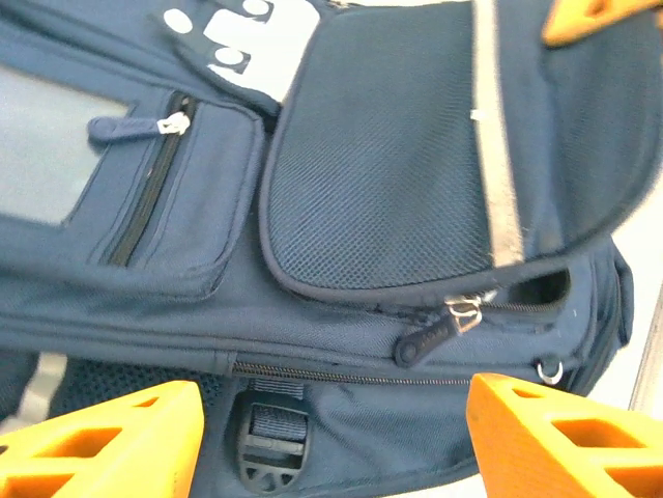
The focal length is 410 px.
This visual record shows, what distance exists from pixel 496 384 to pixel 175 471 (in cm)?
6.7

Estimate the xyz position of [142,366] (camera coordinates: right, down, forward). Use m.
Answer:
(-0.067, 0.043, 0.147)

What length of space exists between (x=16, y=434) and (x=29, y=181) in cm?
12.6

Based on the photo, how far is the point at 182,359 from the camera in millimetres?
144

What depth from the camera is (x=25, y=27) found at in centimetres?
19.8

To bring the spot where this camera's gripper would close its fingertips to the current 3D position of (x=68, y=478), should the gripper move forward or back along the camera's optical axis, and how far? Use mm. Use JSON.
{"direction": "back", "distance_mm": 34}

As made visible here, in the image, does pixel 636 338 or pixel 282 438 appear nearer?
pixel 282 438

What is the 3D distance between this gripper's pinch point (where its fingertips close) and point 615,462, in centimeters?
5.3

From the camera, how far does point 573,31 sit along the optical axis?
135 mm

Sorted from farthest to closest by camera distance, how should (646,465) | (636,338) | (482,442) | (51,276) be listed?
(636,338) > (51,276) > (482,442) > (646,465)

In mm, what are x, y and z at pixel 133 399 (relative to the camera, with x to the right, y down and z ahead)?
(-39, 30, 81)

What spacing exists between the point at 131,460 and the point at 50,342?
94 millimetres

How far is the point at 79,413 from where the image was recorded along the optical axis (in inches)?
2.95

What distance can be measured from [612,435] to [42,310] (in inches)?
6.27

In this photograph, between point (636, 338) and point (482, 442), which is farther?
point (636, 338)

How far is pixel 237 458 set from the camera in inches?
6.05

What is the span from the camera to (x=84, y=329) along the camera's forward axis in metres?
0.137

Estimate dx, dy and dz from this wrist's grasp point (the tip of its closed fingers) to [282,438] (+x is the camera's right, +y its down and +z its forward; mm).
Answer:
(-20, 39, 65)

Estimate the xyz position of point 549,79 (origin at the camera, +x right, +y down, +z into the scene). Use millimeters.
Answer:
(84, -64, 152)

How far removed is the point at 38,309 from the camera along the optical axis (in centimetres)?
13.5

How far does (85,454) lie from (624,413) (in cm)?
9.7

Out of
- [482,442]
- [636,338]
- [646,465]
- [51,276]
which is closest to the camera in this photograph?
[646,465]

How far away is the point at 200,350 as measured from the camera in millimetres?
146

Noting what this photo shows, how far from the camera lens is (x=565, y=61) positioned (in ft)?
0.482

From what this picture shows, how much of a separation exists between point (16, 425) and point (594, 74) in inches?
9.09

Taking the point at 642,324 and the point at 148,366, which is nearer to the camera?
the point at 148,366

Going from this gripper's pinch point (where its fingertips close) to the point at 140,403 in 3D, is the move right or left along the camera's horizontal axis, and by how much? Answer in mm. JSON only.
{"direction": "left", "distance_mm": 39}
